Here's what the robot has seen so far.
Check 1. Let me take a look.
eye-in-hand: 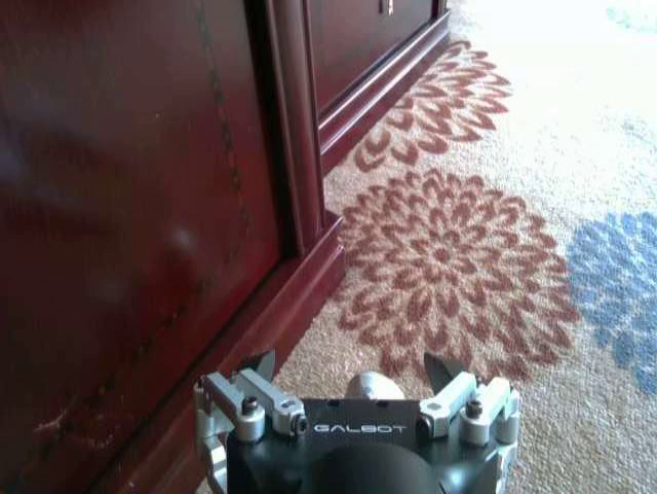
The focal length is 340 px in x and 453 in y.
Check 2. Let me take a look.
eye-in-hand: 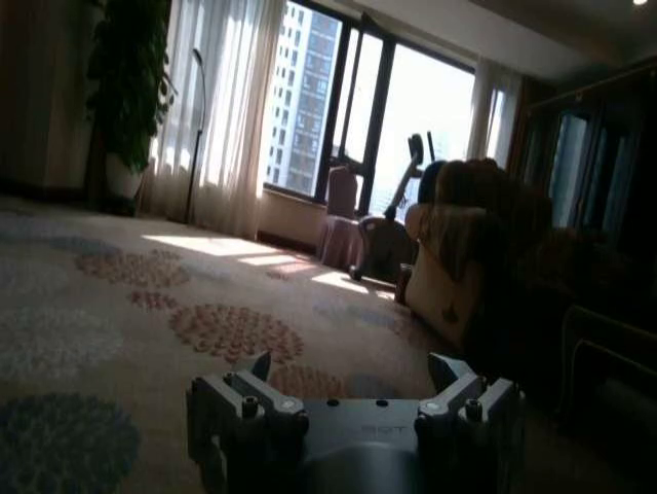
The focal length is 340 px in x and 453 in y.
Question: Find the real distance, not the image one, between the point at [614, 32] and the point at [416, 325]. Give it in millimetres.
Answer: Somewhere around 3169mm.

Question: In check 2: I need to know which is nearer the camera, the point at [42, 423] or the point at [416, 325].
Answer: The point at [42, 423] is closer to the camera.

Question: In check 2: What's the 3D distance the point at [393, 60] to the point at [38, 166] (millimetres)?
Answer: They're about 3859mm apart.

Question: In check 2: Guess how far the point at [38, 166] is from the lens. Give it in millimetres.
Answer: The point at [38, 166] sits about 2756mm away.

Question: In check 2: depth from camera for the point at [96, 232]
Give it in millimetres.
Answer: Maybe 2352mm.

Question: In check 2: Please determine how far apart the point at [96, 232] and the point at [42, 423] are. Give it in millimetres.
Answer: Straight line: 1971mm.

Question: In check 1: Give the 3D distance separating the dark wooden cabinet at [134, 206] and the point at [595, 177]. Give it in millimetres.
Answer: I get 591mm.

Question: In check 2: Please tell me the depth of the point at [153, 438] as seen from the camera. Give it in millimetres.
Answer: That's 761mm.

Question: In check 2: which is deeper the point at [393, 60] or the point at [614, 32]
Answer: The point at [393, 60] is farther.

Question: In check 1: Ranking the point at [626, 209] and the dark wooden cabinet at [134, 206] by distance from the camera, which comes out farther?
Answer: The point at [626, 209] is farther.

